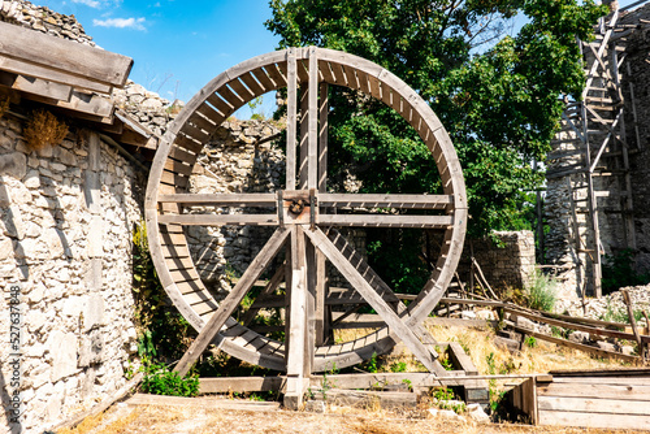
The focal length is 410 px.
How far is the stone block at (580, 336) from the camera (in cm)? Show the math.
Edge pixels: (568, 335), (589, 338)
Real size ≈ 36.0 cm
Size in the image = √((589 − 568)² + (338 − 335)²) = 21 px
Distance from the camera = focal length × real size ÷ size in the image = 410 × 36.0 ÷ 21 = 702.9 cm
